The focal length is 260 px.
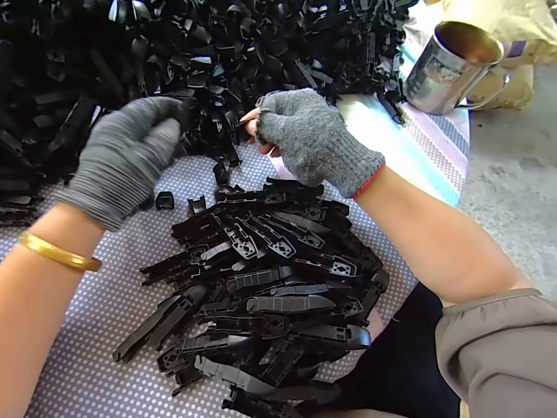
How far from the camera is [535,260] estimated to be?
4.018 ft

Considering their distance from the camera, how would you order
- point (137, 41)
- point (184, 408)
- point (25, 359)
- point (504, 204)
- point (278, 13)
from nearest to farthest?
1. point (25, 359)
2. point (184, 408)
3. point (137, 41)
4. point (278, 13)
5. point (504, 204)

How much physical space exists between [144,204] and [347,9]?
1.253 ft

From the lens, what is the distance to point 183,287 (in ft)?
0.831

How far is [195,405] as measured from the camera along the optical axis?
0.738ft

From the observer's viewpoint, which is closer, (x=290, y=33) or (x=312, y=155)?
(x=312, y=155)

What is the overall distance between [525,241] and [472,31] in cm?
132.0

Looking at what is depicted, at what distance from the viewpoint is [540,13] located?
123.8 centimetres

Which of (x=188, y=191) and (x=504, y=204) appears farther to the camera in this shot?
(x=504, y=204)

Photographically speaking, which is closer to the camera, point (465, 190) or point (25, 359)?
point (25, 359)

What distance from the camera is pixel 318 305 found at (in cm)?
20.6

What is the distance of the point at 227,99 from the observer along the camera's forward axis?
32.5 centimetres

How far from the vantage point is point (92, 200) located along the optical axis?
0.193 m

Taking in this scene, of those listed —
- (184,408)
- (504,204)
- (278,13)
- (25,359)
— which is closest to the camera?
(25,359)

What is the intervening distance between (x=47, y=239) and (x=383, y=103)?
43.1cm

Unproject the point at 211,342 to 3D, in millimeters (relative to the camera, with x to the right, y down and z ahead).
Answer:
(-56, 113, 221)

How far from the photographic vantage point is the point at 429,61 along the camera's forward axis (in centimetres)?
36.6

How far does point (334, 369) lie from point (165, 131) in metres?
0.268

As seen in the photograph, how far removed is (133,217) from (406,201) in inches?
11.23

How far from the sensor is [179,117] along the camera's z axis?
0.255 metres

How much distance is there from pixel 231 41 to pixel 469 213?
4.581 feet

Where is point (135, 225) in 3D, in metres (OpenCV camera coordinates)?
(-0.156, 0.018, 0.288)

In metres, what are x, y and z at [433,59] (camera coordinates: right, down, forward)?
(0.212, -0.204, 0.359)
